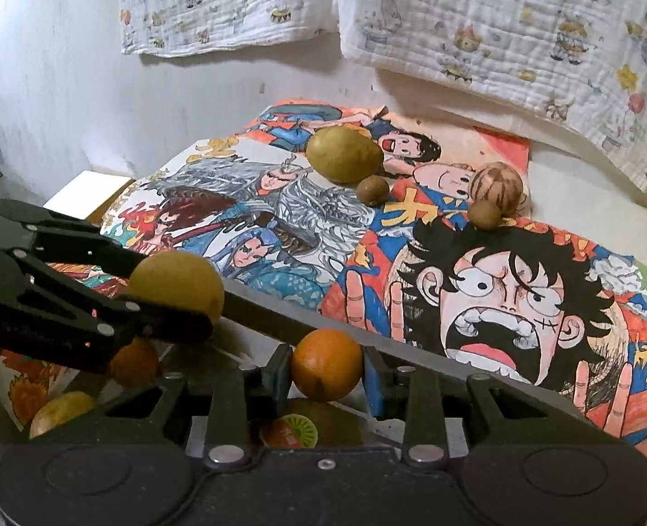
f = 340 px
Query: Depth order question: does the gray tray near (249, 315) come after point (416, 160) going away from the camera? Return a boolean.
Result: False
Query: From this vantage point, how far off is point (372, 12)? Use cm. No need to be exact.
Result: 29 cm.
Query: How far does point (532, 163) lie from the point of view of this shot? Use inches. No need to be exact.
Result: Looks like 14 in.
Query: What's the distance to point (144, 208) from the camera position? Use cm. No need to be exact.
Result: 29 cm or so.
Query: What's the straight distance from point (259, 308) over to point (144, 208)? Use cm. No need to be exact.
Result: ~18 cm
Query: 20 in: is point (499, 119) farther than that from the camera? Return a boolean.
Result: False
